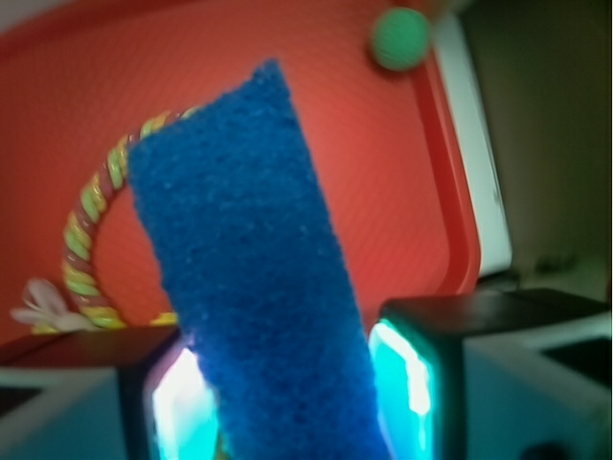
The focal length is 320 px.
Q: How far is the spot at (117, 64) from me, looking through this camera in inches? Leave out the unit.
A: 8.5
Q: How far is the spot at (379, 198) from me, looking through this camera in inches? Leave out the unit.
A: 9.5
Q: How far is the spot at (327, 86) from me, looking through this camera in inches? Leave out the unit.
A: 9.1
Q: How far is the spot at (56, 48) from me, looking through this camera in inches? Leave out the unit.
A: 8.2
Q: How far is the spot at (23, 308) from me, looking through this camera in inches? Leave out the unit.
A: 8.5
Q: How far is the spot at (52, 20) from me, looking through this camera in inches? Leave out the unit.
A: 8.0
Q: Could you estimate how far the spot at (410, 86) is from the camera in inches? Leave out the unit.
A: 9.3
